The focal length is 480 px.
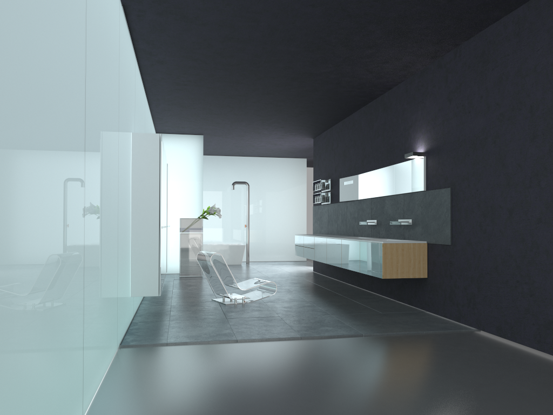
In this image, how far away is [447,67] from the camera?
684 cm

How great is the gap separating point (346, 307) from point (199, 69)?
448 centimetres

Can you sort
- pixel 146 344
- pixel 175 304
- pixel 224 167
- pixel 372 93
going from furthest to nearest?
1. pixel 224 167
2. pixel 372 93
3. pixel 175 304
4. pixel 146 344

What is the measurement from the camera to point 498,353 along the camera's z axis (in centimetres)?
505

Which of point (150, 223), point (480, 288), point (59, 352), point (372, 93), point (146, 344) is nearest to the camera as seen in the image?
point (59, 352)

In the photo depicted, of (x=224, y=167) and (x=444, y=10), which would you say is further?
(x=224, y=167)

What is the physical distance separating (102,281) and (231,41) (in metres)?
3.82

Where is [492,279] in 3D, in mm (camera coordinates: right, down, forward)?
(2629, 749, 5820)

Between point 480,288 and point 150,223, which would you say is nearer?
point 480,288

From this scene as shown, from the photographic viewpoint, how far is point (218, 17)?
5661 millimetres

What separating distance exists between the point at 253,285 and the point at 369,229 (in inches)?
107

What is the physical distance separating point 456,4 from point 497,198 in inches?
89.6

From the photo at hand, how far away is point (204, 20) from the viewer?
18.9 feet

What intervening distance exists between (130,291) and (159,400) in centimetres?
298

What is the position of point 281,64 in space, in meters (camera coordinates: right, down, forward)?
(0.08, -2.35, 7.34)

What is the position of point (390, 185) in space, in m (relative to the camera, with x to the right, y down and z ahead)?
(2.04, -0.58, 8.57)

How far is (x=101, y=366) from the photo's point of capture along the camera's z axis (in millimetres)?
4069

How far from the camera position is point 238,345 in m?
5.36

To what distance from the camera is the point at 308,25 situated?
5.88 metres

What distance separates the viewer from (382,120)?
9039 mm

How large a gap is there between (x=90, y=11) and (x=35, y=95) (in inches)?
64.8

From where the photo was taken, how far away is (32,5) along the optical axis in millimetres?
2133

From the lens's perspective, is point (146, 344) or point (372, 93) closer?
point (146, 344)
